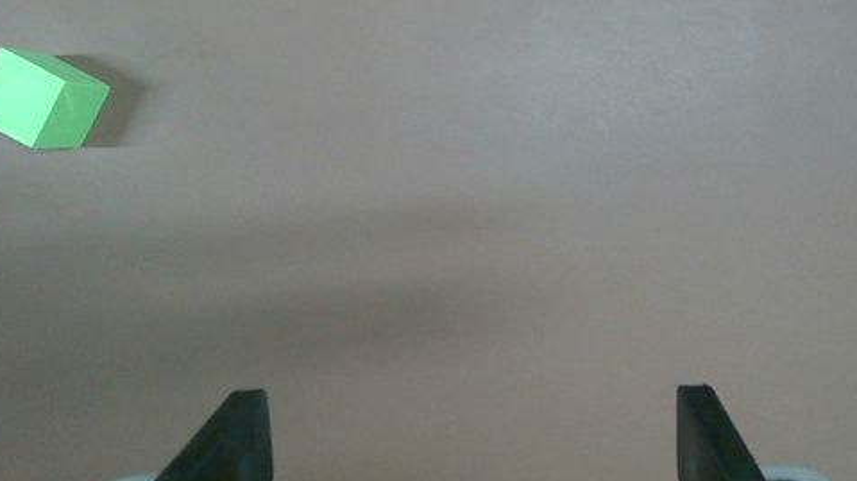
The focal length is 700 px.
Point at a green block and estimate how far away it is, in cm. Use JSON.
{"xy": [34, 97], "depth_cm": 54.7}
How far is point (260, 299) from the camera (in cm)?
61.2
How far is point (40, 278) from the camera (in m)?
0.610
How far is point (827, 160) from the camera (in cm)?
61.5
